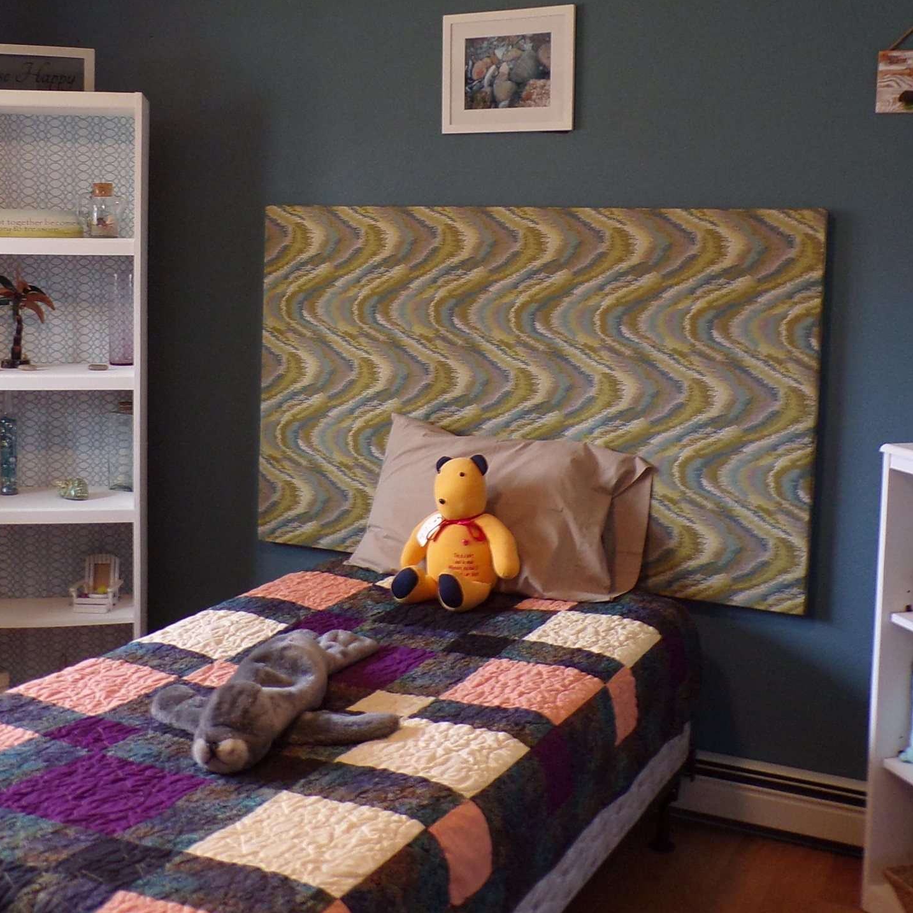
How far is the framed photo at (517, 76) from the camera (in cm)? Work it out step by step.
Edges: (442, 68), (574, 68)
True size ≈ 35.8 cm
Apparent size = 574 - 442 = 132 px
Focal length ≈ 1360 px
Distance = focal length × true size / apparent size = 1360 × 35.8 / 132 = 368.8 cm
